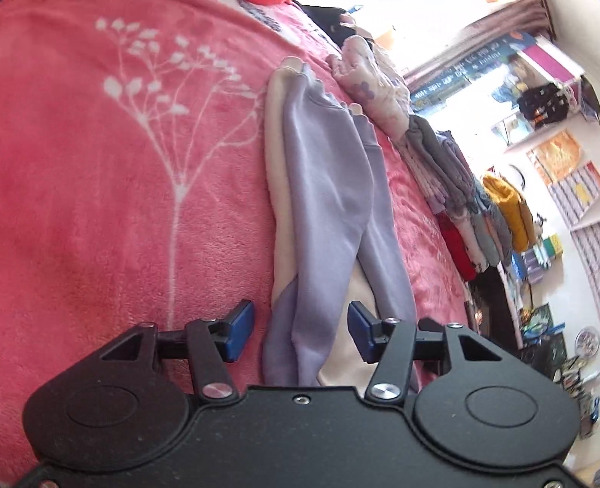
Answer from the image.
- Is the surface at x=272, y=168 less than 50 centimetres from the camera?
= yes
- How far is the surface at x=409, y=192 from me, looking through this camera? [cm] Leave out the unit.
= 53.4
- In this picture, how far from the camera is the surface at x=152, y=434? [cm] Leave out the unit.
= 4.2
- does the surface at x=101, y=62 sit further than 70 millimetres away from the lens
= yes
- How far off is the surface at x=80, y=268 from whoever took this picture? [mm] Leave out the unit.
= 89
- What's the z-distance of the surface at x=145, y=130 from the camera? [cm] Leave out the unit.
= 13.8
